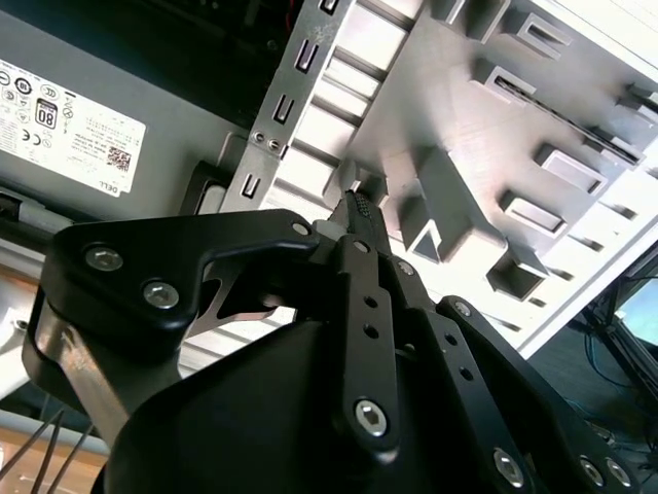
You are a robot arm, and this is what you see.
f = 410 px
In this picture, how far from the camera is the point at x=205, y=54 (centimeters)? 25.0 centimeters
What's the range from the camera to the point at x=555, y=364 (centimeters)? 154.4 centimeters
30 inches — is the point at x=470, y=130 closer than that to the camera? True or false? True
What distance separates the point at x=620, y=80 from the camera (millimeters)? 304 millimeters
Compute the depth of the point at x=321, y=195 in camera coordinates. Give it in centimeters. 37.0 centimeters
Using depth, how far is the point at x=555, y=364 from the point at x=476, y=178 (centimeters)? 150.1 centimeters
